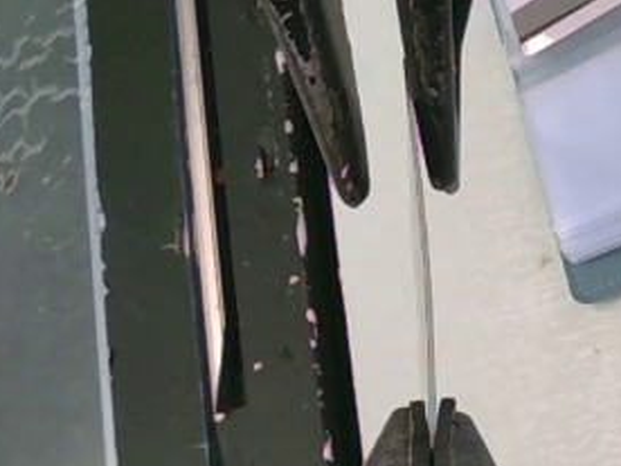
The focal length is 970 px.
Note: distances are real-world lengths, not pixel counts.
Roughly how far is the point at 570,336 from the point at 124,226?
0.229 meters

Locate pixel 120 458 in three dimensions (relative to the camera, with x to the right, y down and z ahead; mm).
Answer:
(-83, 101, 440)

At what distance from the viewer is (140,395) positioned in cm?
43.8

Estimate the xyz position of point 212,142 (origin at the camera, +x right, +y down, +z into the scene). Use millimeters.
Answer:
(-41, -38, 441)

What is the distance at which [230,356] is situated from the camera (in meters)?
0.411

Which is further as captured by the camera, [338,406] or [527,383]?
[338,406]

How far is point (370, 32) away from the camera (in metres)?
0.398

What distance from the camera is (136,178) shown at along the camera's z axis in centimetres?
46.4

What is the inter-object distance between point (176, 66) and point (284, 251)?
0.371ft

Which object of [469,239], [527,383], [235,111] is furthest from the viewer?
[235,111]

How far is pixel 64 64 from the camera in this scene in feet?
1.694

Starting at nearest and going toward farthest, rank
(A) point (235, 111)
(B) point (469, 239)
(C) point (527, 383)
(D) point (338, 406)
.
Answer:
(C) point (527, 383) → (B) point (469, 239) → (D) point (338, 406) → (A) point (235, 111)

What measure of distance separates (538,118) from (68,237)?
0.259m

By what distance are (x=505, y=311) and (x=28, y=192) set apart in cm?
28.5

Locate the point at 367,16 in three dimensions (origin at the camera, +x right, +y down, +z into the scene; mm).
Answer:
(25, -86, 400)

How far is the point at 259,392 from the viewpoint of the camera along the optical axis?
396 millimetres

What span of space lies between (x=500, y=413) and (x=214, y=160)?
18.0 cm

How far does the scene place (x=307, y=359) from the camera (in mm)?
384

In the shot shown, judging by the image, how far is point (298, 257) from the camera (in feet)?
1.298

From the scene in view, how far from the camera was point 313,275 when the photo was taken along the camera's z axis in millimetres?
391

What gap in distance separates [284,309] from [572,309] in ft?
0.416

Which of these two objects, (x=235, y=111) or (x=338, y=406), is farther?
(x=235, y=111)
